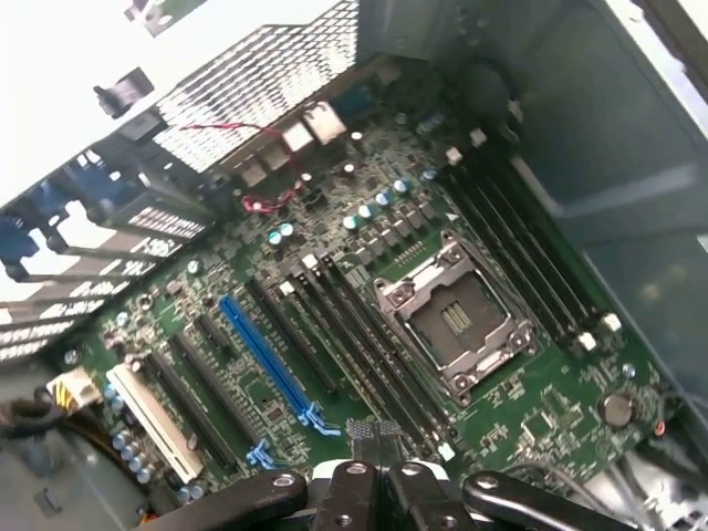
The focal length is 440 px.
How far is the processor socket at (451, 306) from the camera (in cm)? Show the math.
Actual size ~ 8.5 cm
Opposite edges: (419, 266), (499, 367)
Size in the image = sqrt((499 - 419)**2 + (367 - 266)**2) = 129 px
Depth = focal length * actual size / size in the image = 440 * 8.5 / 129 = 29.0 cm
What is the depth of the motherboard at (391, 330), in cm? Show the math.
Actual size ~ 31.1 cm
Opposite edges: (167, 483), (551, 222)
Size in the image = sqrt((551 - 167)**2 + (483 - 222)**2) = 464 px
Depth = focal length * actual size / size in the image = 440 * 31.1 / 464 = 29.5 cm
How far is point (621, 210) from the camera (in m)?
0.230
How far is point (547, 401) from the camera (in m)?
0.295
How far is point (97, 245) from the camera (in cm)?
20.2
